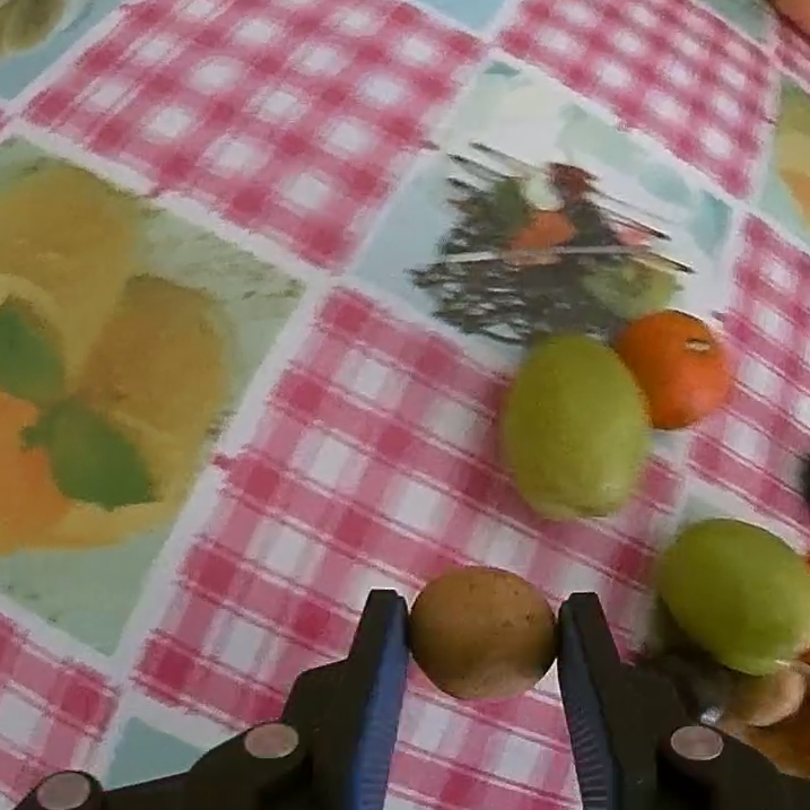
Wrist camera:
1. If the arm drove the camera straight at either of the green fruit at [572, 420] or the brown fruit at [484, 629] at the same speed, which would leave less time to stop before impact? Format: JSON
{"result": "the brown fruit"}
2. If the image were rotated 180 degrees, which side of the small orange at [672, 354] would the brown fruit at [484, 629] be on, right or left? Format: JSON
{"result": "right"}
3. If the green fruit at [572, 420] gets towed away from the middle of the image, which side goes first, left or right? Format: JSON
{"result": "right"}
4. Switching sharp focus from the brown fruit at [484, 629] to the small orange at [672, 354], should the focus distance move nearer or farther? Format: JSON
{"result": "farther"}
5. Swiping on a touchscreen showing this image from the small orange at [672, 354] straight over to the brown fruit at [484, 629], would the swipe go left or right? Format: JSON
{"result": "left"}
